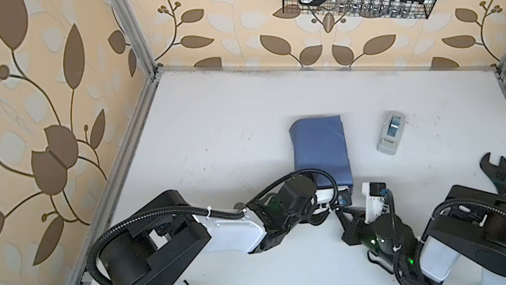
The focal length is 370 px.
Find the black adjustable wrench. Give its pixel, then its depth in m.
(499, 175), 0.967 m
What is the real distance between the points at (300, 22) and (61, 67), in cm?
63.1
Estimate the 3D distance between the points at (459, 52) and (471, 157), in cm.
37.4
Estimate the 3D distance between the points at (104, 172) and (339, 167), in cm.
64.1
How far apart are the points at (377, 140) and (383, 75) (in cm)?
27.1
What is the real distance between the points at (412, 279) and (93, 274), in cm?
54.1
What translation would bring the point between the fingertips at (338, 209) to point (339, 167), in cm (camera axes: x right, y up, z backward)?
0.7, 9.7, -3.0
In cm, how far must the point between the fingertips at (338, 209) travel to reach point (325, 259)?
11.8
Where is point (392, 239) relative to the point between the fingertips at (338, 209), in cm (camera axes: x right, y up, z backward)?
8.2, 0.3, 21.2
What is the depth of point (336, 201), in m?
0.772
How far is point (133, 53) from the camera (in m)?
1.181
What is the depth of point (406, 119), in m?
1.090
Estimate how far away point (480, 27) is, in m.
1.136
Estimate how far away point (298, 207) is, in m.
0.709
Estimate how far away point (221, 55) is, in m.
1.231
